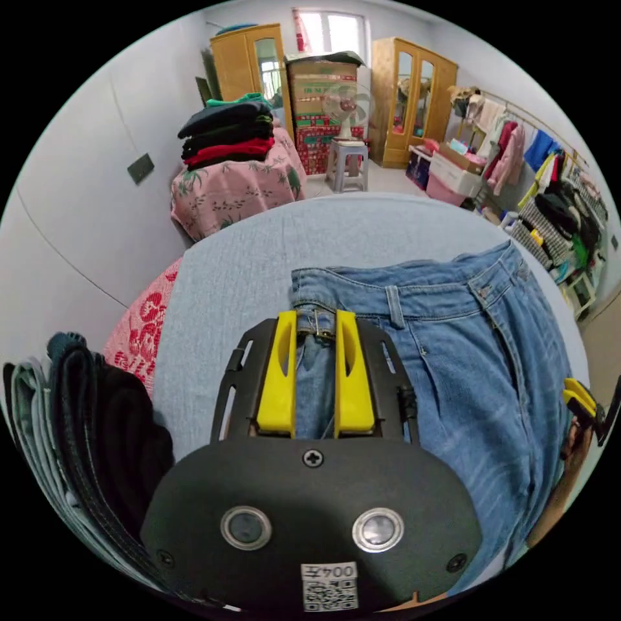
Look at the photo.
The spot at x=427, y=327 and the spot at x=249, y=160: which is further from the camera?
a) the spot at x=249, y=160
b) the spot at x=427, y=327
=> a
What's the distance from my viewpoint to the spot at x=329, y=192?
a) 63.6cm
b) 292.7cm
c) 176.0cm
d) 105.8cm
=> c
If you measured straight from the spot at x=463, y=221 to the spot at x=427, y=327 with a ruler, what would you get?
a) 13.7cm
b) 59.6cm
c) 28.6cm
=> c
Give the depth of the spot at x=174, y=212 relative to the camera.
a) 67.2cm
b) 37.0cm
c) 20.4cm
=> a
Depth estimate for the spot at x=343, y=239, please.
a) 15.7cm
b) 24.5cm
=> b
